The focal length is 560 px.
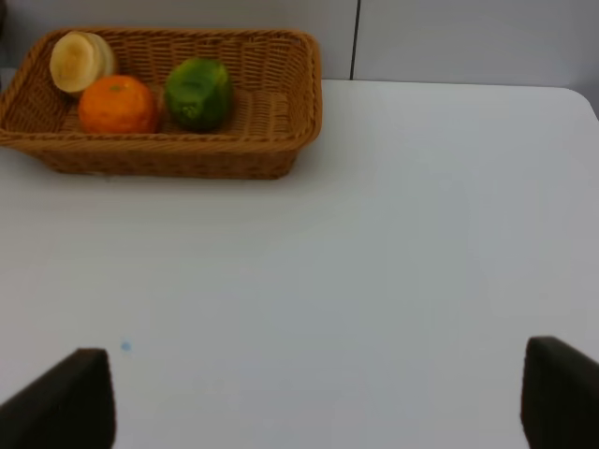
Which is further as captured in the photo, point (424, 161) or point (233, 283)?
point (424, 161)

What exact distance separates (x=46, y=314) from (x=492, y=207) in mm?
402

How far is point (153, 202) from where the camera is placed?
53.7 centimetres

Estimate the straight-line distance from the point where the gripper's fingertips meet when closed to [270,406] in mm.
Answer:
295

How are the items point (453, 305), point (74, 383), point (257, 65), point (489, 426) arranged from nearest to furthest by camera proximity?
1. point (74, 383)
2. point (489, 426)
3. point (453, 305)
4. point (257, 65)

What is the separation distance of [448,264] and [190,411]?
0.245 meters

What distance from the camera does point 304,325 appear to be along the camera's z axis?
0.444m

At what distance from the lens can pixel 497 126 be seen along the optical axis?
623 mm

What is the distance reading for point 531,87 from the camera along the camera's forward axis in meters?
0.677

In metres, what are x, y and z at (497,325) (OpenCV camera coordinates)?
(0.157, 0.077, 0.446)

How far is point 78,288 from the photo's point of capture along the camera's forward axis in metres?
0.466

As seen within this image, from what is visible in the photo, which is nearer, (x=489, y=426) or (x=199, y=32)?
(x=489, y=426)

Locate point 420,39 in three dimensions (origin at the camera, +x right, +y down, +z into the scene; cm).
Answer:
(13.8, -21.2, 63.8)

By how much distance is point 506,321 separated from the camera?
0.449 m

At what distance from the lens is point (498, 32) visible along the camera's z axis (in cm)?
62.8

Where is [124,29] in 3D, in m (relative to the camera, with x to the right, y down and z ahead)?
(-0.187, -0.214, 0.612)

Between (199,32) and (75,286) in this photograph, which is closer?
(75,286)

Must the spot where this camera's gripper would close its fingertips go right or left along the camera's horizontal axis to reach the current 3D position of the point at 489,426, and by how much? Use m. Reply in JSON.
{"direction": "right", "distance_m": 0.127}

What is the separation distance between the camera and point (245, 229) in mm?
513

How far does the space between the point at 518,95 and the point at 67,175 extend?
50.5 centimetres

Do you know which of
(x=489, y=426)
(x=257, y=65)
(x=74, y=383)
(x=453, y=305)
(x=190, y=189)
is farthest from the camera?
(x=257, y=65)

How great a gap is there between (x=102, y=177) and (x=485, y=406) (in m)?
0.402

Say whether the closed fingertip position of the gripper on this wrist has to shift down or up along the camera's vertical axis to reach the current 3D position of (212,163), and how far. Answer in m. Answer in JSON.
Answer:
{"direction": "up", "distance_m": 0.091}

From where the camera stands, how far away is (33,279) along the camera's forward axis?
47.2 cm

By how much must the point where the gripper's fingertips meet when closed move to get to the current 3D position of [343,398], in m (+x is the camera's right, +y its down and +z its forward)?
(0.028, 0.090, 0.283)

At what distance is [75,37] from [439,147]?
0.391m

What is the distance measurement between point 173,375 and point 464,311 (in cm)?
23.1
